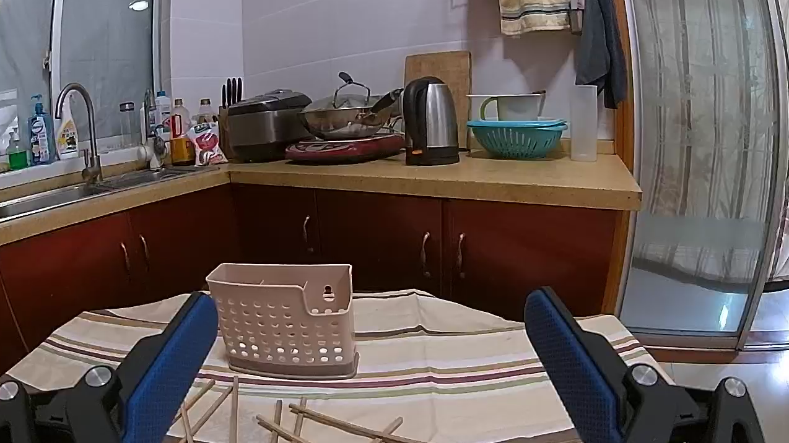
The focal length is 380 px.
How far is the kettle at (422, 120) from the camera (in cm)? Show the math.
True span ~ 14.1 cm
Edges: (403, 122), (455, 119)
Span in pixels = sqrt((455 - 403)**2 + (122 - 119)**2) = 52 px
Depth = focal length * true span / span in pixels = 380 * 14.1 / 52 = 103.0 cm
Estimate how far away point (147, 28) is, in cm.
151.5
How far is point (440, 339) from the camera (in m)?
0.534
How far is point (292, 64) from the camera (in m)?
1.689
